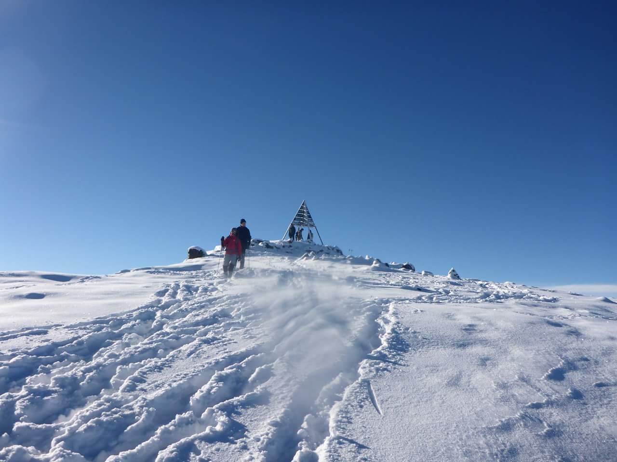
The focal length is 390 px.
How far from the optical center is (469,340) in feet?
20.7

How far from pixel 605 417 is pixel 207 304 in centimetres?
723

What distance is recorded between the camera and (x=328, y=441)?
3.90m

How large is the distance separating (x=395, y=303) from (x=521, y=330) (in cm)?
287

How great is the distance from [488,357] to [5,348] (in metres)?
7.10

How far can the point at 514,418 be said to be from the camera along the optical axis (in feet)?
13.8

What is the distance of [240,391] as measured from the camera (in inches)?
193

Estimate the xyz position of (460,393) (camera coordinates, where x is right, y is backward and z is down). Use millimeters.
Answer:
(1853, -4723, 1983)

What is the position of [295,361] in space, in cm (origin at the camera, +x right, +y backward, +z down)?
(-20, -573, 194)

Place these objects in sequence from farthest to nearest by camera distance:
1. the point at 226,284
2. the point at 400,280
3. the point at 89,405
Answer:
1. the point at 400,280
2. the point at 226,284
3. the point at 89,405

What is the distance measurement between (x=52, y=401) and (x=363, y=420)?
3.57m

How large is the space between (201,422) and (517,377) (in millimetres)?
3963

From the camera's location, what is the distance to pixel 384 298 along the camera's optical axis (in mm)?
9602

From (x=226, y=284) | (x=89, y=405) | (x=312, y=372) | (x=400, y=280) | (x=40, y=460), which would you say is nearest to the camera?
(x=40, y=460)

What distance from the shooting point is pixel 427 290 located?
11531mm

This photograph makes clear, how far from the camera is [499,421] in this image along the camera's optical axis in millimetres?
4168

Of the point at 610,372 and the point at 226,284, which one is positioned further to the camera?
the point at 226,284

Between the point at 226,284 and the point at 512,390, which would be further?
the point at 226,284

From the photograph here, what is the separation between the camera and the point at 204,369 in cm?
531

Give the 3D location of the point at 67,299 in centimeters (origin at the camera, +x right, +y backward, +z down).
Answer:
(-578, -930, 164)

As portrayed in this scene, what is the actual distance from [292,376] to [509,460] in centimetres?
268

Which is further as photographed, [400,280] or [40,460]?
[400,280]

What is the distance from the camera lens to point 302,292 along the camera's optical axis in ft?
33.7
